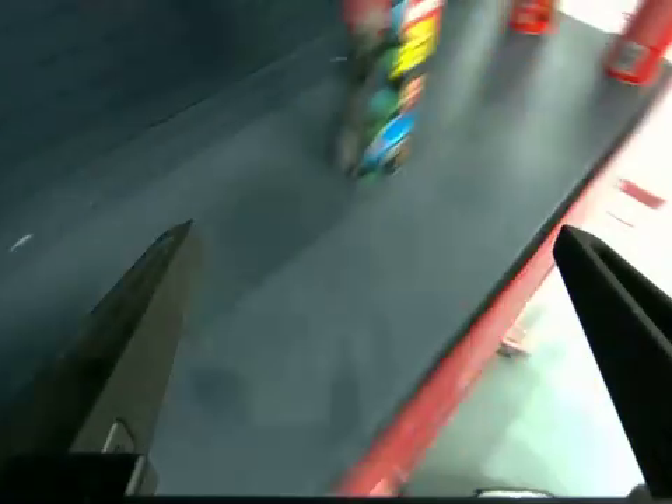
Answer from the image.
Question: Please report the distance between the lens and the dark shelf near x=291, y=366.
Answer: about 0.325 meters

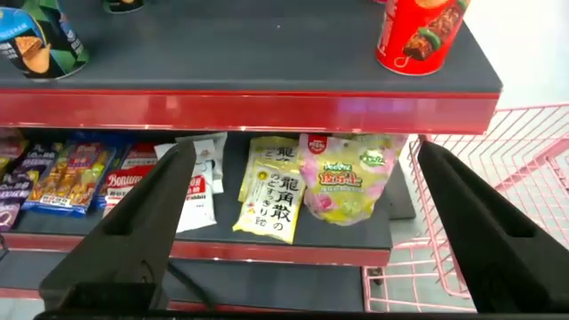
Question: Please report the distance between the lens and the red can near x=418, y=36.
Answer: about 0.247 meters

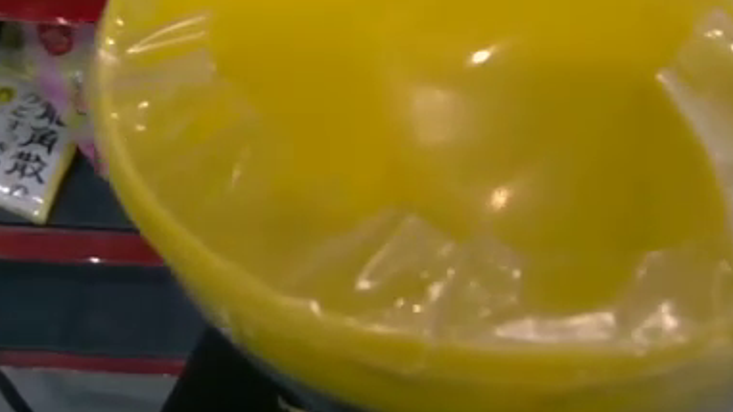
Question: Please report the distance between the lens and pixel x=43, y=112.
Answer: about 0.751 meters

